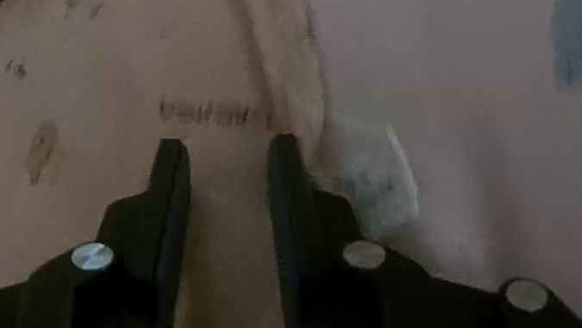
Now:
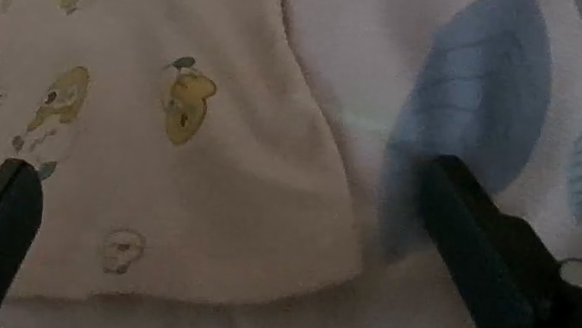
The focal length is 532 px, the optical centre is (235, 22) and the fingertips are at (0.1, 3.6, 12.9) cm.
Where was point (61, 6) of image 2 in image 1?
[26, 167]
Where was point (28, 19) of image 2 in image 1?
out of view
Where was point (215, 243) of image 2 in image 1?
out of view
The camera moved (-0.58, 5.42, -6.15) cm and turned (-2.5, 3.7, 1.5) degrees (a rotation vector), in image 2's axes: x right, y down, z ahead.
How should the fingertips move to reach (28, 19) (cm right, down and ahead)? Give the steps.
Same point in image 1: out of view, so can't triangulate
Estimated depth ≈ 24.0 cm
Right of the camera ≈ -9.9 cm
Down from the camera ≈ -0.1 cm
Offset = (right, down, depth) - fingertips = (-9.9, -0.1, 24.0) - (0.1, 3.6, 12.9) = (-10.0, -3.7, 11.1) cm
Between the fingers? no
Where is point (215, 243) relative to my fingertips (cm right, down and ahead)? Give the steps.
Same point in image 1: out of view, so can't triangulate
Estimated depth ≈ 11.5 cm
Right of the camera ≈ -0.5 cm
Down from the camera ≈ 5.1 cm
Offset = (right, down, depth) - fingertips = (-0.5, 5.1, 11.5) - (0.1, 3.6, 12.9) = (-0.6, 1.5, -1.4) cm
Between the fingers? maybe
